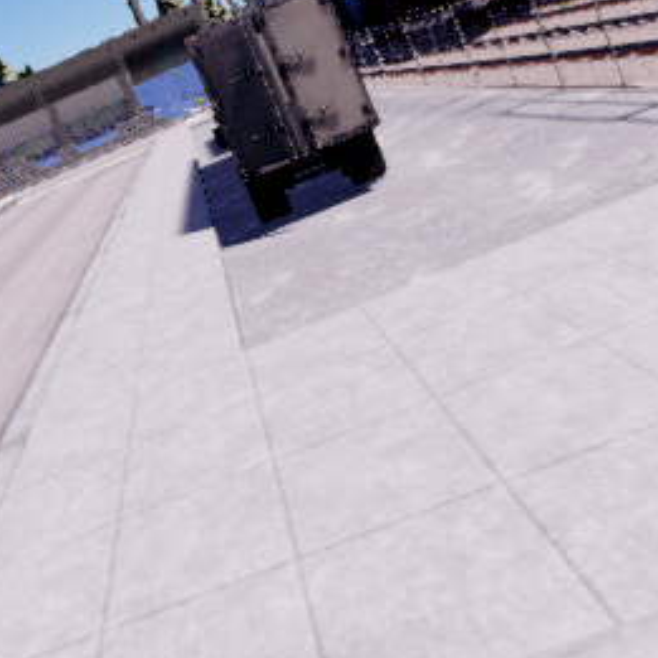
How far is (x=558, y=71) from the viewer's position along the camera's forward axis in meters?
15.7

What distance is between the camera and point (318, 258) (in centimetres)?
1266

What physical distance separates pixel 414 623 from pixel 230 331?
5.40 metres

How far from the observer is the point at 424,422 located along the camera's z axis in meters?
6.05

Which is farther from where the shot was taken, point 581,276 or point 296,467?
point 581,276

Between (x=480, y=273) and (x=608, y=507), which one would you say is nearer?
(x=608, y=507)

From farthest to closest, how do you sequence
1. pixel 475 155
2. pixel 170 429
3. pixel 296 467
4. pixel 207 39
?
pixel 475 155 → pixel 207 39 → pixel 170 429 → pixel 296 467

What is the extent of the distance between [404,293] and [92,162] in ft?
212

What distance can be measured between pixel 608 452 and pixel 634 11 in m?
19.6

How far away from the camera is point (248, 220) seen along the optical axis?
17469mm

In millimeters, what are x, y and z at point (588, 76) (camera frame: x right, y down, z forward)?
(4625, -4755, 15711)

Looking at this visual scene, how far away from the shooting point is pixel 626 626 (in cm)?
395

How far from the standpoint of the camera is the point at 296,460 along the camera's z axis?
6.15m

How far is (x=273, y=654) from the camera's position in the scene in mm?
4432

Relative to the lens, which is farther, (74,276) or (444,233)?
(74,276)

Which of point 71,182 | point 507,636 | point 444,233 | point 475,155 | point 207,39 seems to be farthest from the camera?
point 71,182

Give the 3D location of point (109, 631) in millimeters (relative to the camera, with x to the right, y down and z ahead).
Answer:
(-1341, 1762, 5000)

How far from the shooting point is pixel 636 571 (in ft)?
13.9

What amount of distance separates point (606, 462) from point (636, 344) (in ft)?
4.43

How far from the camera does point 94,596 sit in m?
5.38

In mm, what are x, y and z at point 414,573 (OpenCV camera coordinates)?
(373, 1210, 4671)

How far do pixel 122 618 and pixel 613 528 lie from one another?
2.75m

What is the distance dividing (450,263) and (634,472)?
18.7ft
